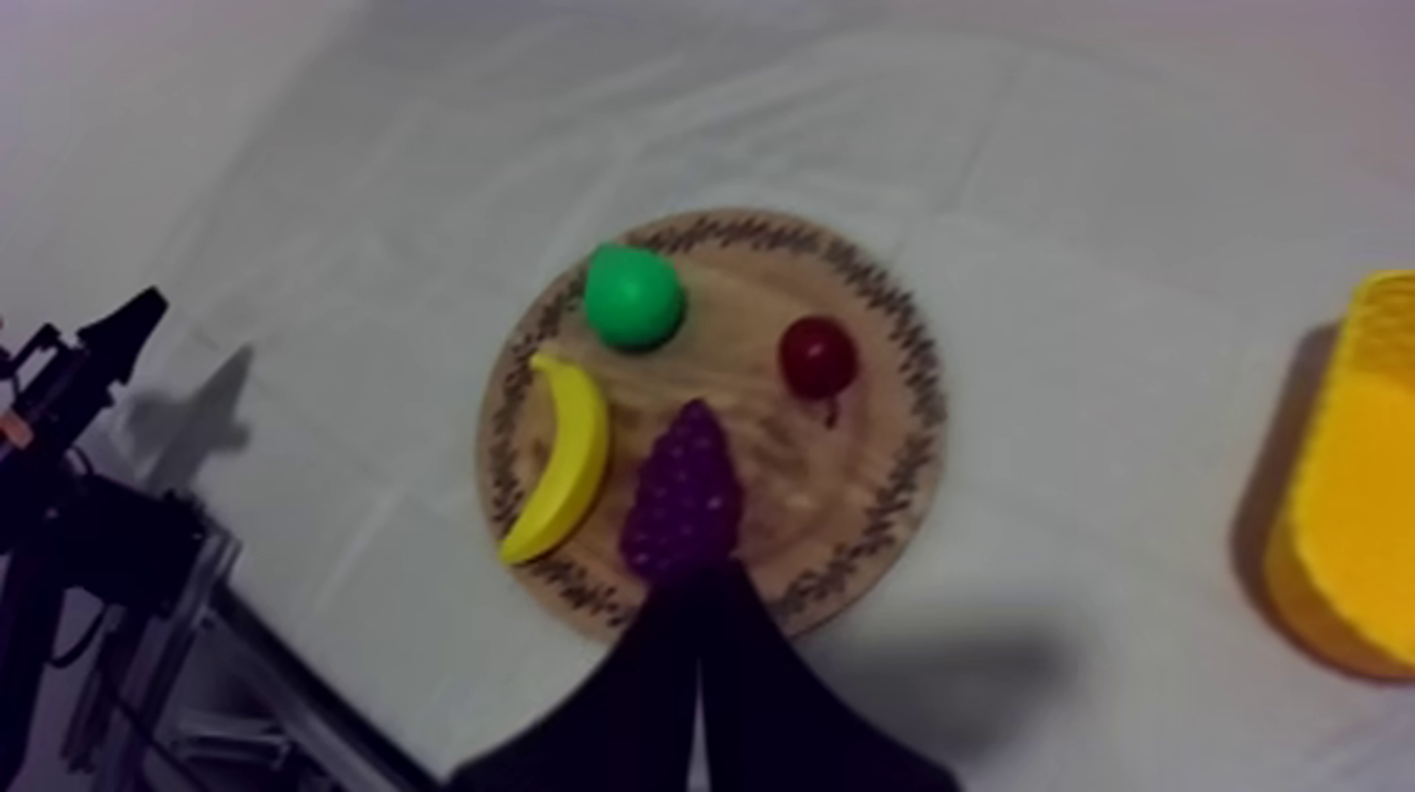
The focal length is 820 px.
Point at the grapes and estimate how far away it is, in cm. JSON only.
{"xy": [681, 496], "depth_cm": 44.4}
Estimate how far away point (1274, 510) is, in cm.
41.2
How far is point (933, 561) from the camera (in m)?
0.452
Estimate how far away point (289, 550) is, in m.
0.553
